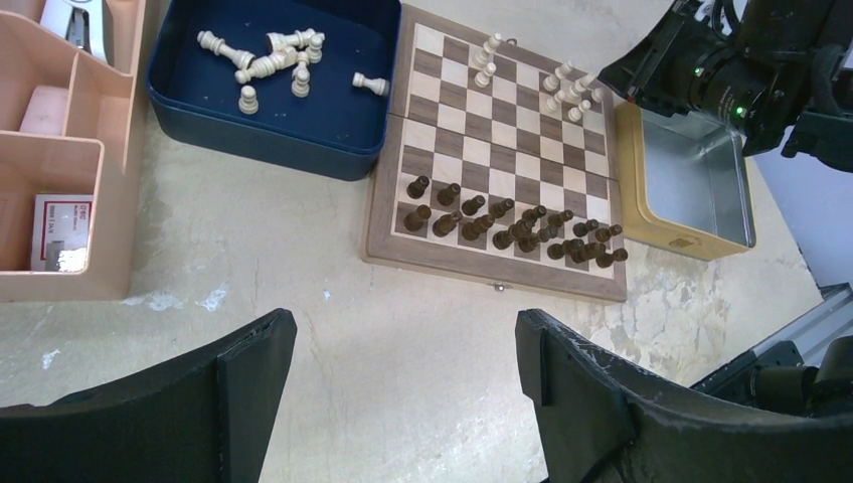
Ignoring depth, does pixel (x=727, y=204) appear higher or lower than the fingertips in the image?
higher
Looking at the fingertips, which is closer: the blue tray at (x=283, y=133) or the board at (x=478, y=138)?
the blue tray
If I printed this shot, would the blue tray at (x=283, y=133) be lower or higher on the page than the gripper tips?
higher
